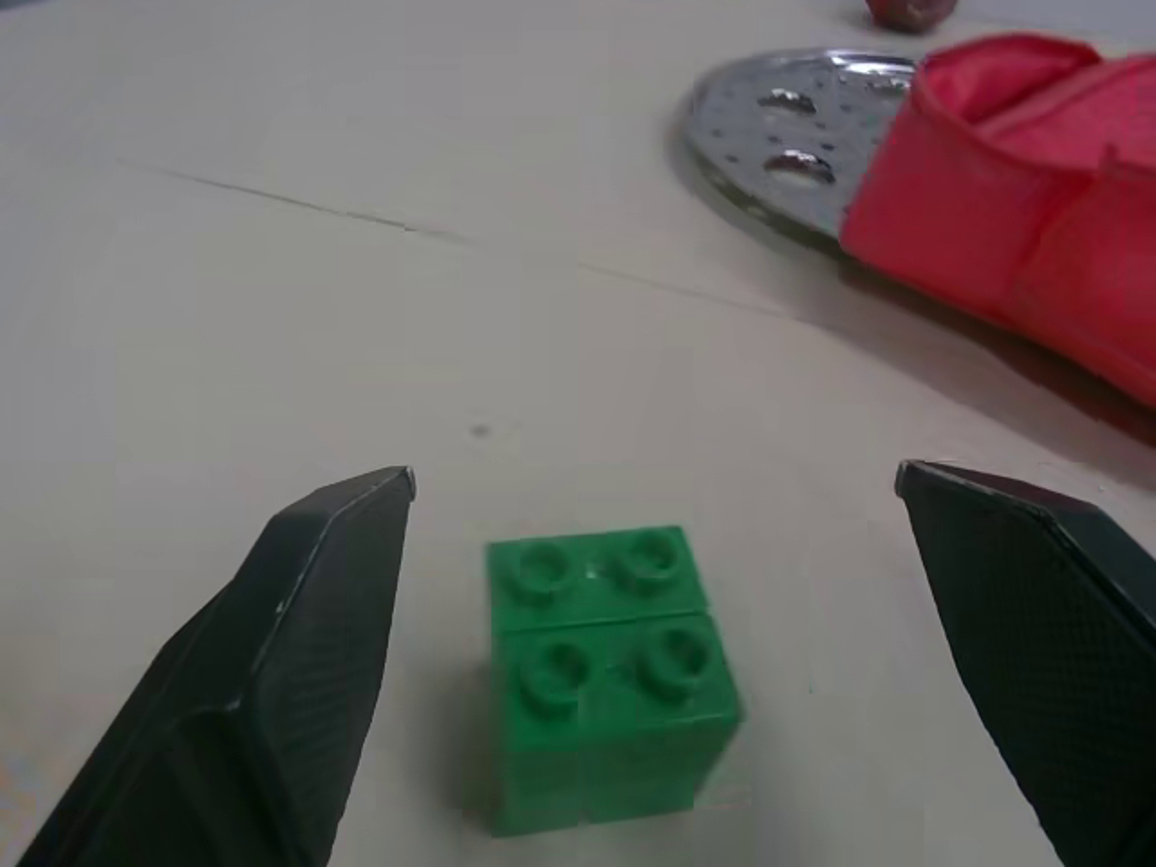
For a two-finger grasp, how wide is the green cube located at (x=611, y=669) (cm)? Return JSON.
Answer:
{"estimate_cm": 3.3}
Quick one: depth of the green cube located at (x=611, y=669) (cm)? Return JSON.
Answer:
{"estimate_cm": 9.9}
